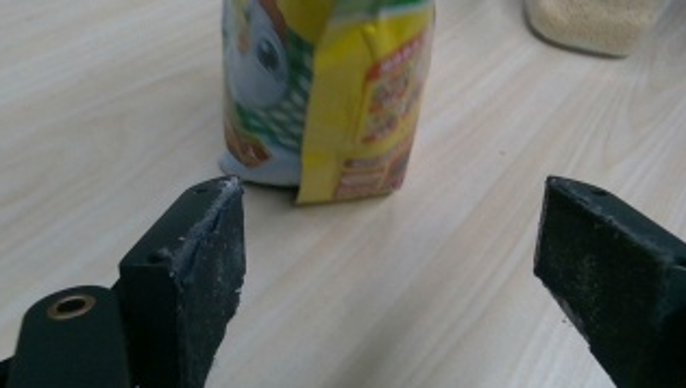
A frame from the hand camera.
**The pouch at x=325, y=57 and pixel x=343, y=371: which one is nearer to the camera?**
pouch at x=325, y=57

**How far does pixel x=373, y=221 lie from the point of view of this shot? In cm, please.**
19.8

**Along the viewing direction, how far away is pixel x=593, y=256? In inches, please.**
3.3

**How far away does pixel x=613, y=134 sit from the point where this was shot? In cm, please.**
24.8

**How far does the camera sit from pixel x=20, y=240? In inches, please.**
6.9

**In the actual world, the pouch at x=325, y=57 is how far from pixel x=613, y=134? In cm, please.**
19.3

